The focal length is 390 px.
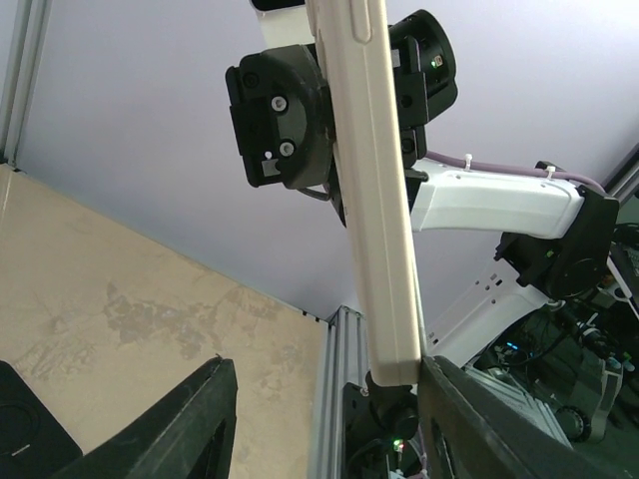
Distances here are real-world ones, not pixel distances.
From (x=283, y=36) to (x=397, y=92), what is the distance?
68 mm

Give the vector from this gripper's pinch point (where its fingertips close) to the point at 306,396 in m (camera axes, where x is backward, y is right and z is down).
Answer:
(-0.503, -0.024, 0.206)

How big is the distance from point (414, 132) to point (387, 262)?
0.153 m

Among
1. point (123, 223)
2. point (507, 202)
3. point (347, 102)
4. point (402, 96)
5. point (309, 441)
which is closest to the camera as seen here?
point (347, 102)

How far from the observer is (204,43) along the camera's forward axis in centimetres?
64.5

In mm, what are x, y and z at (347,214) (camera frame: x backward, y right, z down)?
(-93, 6, -6)

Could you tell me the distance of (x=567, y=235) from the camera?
1.239 feet

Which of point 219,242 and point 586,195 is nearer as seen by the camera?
point 586,195

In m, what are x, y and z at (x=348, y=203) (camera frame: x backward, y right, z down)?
(-0.090, 0.006, -0.009)

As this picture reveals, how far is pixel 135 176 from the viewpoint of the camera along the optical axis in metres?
0.746

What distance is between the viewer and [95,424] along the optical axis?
0.414 m

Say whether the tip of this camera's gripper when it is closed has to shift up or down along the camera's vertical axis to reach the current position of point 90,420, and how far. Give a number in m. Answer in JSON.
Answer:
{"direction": "down", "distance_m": 0.159}

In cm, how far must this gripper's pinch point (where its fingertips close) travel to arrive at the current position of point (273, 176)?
14.3

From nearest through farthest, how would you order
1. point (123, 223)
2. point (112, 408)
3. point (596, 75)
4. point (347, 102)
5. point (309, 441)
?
point (347, 102) → point (112, 408) → point (309, 441) → point (596, 75) → point (123, 223)

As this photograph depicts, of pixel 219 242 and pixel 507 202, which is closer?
pixel 507 202

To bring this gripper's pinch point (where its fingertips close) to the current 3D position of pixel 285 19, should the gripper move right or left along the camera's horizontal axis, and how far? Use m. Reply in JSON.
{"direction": "left", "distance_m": 0.020}

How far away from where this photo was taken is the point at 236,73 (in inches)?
7.66

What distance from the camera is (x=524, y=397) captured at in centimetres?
93.5

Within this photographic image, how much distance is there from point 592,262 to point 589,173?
0.409 meters

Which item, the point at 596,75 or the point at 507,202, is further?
the point at 596,75

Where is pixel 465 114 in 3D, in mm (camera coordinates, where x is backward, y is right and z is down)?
(-670, 250, -218)

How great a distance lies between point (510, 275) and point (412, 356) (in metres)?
0.392

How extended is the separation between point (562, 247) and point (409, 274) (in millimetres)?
367

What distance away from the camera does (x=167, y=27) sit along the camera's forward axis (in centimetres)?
63.7

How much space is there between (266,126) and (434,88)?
138mm

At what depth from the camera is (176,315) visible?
59.9 cm

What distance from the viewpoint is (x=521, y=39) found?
24.32 inches
